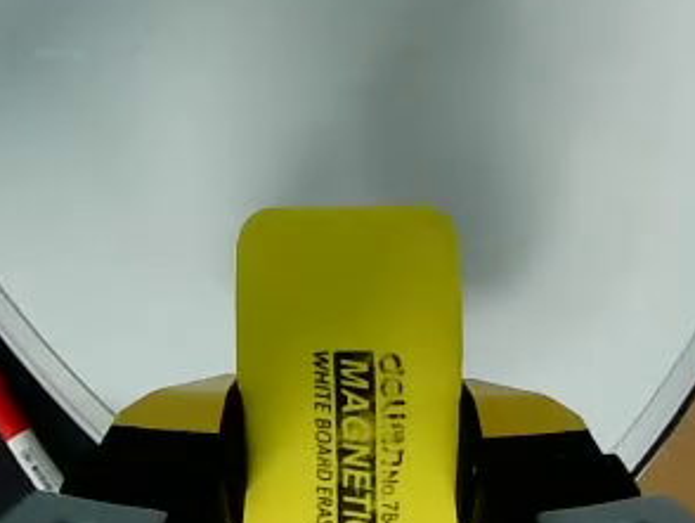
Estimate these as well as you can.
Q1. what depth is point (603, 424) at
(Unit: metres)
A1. 0.180 metres

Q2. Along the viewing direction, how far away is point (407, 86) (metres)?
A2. 0.175 metres

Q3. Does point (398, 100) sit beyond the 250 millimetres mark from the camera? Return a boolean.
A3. false

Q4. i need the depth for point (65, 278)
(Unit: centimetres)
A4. 18.1 centimetres

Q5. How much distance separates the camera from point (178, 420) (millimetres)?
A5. 85 millimetres

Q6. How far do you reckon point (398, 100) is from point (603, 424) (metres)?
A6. 0.156 metres

